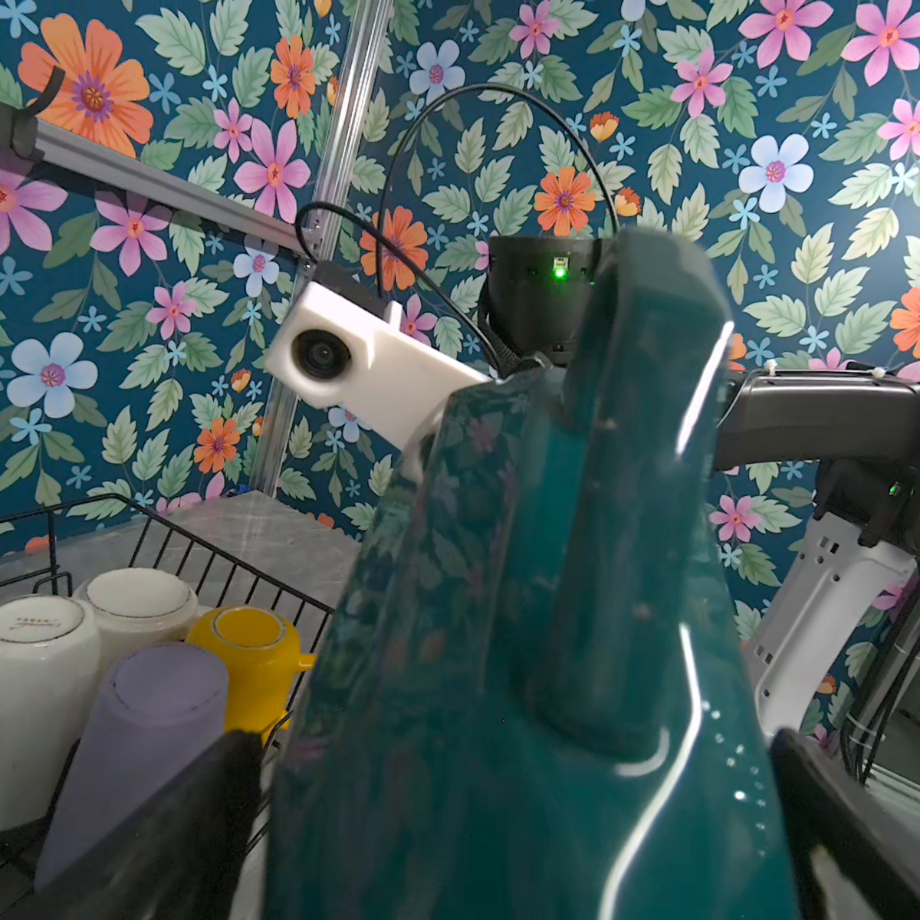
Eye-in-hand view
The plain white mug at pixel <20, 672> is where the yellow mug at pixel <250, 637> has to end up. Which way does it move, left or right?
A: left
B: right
A
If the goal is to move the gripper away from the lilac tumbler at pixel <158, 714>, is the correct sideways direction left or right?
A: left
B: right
B
